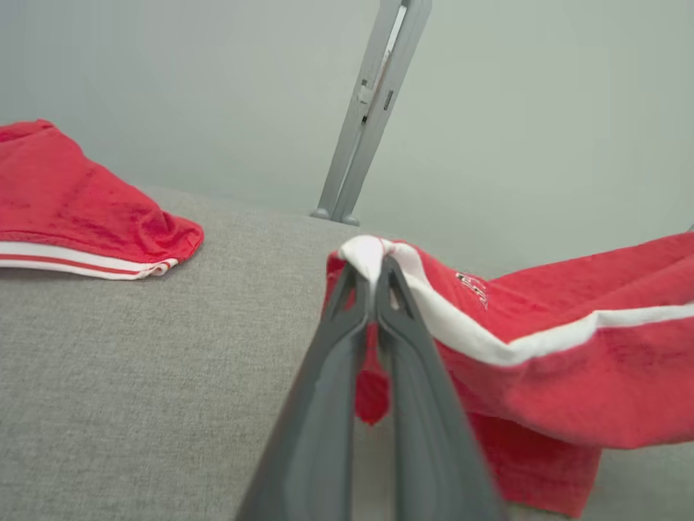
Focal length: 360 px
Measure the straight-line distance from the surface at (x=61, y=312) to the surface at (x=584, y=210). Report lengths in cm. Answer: They're about 100.9 cm apart.
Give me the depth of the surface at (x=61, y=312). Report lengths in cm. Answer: About 21.1 cm.
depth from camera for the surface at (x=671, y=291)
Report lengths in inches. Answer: Around 6.2 in.
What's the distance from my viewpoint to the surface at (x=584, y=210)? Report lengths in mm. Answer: It's 848 mm away.
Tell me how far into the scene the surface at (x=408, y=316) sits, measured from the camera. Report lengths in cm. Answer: I'd say 8.3 cm.
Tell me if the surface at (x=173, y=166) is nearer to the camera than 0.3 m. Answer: No
